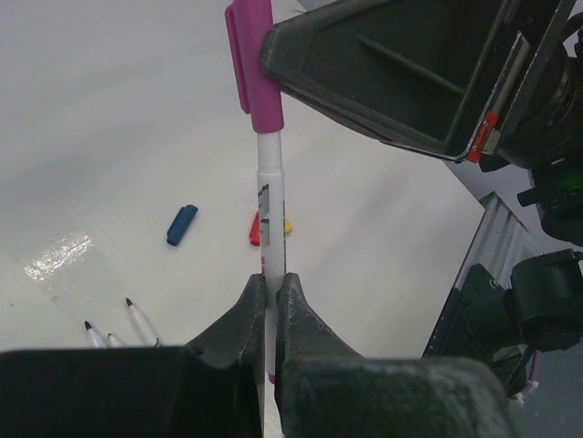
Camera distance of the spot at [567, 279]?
About 34.8 centimetres

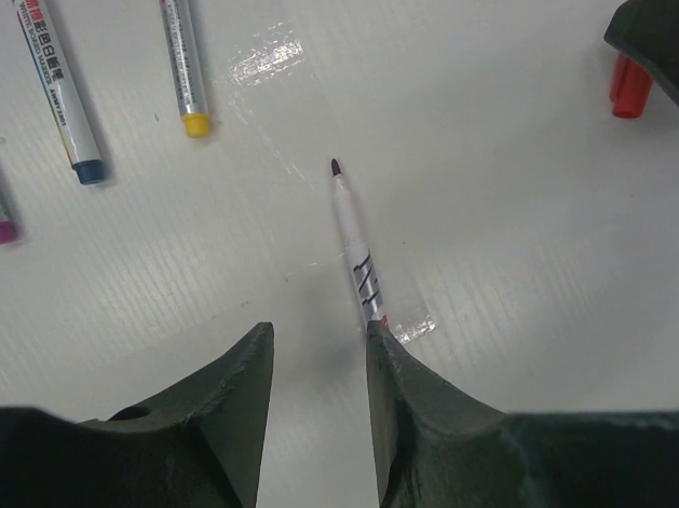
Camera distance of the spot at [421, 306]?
About 18.3 centimetres

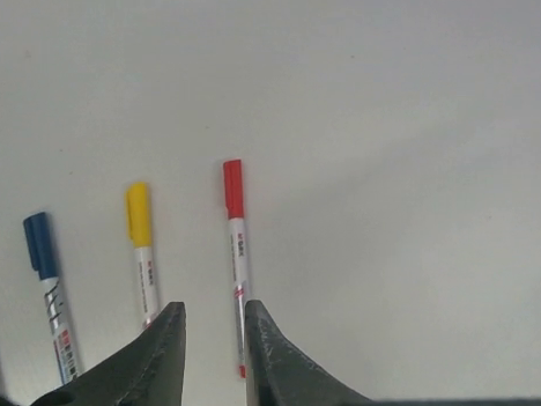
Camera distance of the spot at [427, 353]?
About 31.3 centimetres

